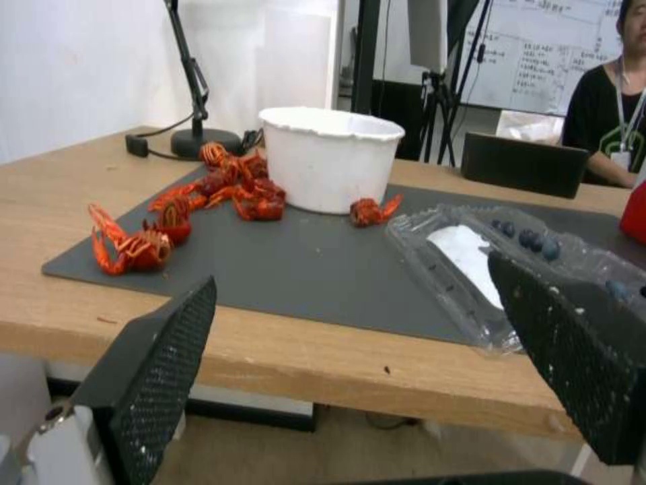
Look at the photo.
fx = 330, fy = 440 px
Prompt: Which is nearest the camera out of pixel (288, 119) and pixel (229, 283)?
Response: pixel (229, 283)

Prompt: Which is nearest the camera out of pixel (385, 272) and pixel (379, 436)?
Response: pixel (385, 272)

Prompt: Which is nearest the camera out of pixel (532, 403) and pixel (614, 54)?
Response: pixel (532, 403)

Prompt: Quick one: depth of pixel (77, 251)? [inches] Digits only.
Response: 13.0

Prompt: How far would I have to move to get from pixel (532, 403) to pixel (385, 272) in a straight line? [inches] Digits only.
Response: 6.4

